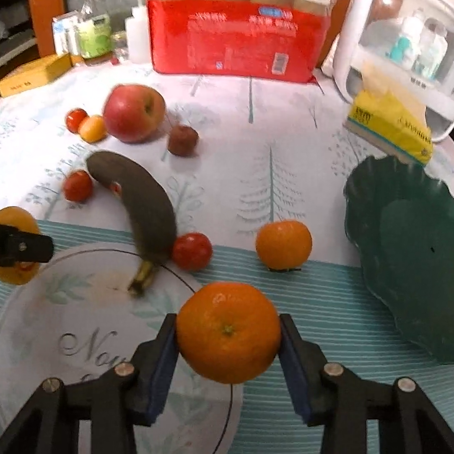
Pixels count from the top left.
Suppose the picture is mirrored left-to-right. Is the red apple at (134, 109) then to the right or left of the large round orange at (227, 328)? Right.
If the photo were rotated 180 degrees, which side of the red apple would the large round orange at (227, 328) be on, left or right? Left.
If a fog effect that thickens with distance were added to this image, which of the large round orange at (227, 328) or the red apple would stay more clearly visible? The large round orange.
